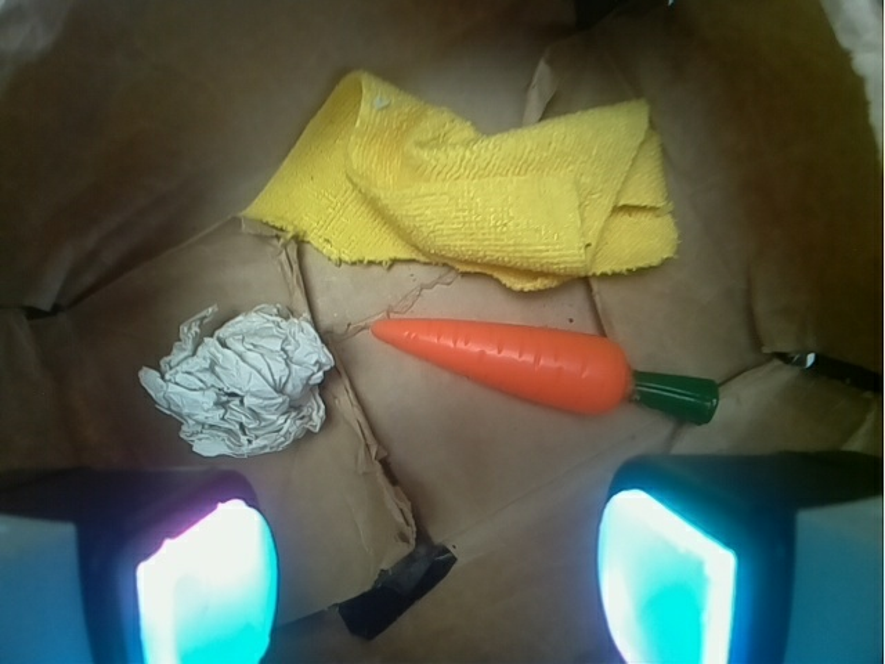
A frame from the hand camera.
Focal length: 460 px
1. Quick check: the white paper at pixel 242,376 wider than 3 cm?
yep
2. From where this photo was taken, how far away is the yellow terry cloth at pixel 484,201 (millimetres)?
153
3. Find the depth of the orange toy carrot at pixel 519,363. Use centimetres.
17.2
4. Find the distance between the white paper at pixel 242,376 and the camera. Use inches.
5.8
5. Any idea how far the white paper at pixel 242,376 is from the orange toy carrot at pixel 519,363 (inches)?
3.9
